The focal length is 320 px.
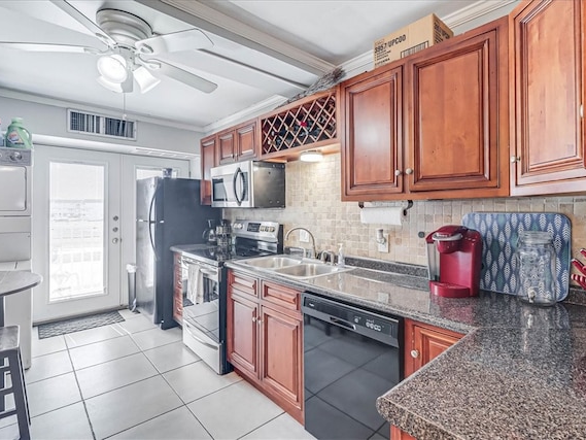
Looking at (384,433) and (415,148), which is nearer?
(384,433)

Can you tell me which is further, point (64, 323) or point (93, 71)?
point (64, 323)

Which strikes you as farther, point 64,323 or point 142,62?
point 64,323

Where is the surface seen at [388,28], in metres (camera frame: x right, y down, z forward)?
(0.62, -1.23, 2.06)

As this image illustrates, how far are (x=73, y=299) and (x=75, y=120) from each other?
6.96ft

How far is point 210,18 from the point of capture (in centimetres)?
188

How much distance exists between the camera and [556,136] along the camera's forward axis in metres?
1.15

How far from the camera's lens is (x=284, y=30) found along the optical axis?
82.6 inches

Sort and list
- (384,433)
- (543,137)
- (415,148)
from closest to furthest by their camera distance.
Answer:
1. (543,137)
2. (384,433)
3. (415,148)

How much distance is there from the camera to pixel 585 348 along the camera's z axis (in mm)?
970

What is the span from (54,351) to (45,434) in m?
1.36

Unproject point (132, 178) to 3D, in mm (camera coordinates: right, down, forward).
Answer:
(-2141, -550, 4355)

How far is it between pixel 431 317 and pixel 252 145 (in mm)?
2192

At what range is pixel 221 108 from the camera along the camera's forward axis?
3.73 meters

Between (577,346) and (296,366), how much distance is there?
4.83ft

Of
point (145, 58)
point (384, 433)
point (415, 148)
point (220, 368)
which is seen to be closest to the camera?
point (384, 433)

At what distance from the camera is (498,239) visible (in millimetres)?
1714

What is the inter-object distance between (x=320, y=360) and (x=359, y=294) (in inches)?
18.1

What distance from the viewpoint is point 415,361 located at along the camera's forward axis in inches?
55.2

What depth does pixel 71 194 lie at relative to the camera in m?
3.94

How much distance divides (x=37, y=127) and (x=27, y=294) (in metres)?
1.67

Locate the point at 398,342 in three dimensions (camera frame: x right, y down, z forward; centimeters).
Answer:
(47, 54, 142)

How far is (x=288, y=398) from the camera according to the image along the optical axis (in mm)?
2105
